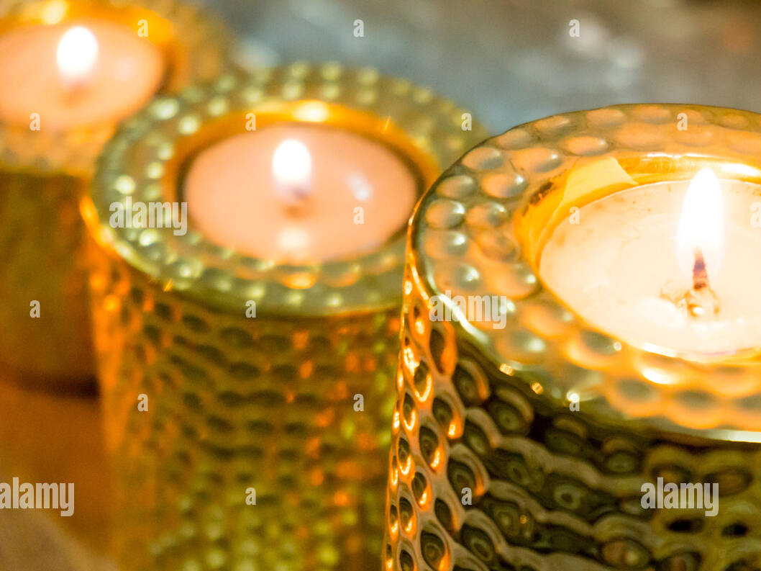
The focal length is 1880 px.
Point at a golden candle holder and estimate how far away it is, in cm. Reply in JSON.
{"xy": [252, 363], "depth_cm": 27.8}
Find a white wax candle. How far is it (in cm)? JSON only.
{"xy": [741, 279], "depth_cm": 22.6}
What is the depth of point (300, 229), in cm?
30.3
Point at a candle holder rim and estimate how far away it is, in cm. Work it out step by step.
Location: (247, 270)
Opposite edges: (90, 230), (485, 135)
Span in pixels = √((485 - 90)² + (230 - 135)²) = 406 px
True span ≈ 6.3 cm
Depth = focal length × true span / span in pixels = 1880 × 6.3 / 406 = 29.2 cm
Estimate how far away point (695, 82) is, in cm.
37.5
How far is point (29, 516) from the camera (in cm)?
35.4
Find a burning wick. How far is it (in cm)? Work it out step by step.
Location: (698, 246)
Opposite edges: (693, 315), (706, 169)
Span in pixels = √((706 - 693)² + (315 - 169)²) = 147 px
True span ≈ 1.7 cm
Depth = focal length × true span / span in pixels = 1880 × 1.7 / 147 = 21.7 cm
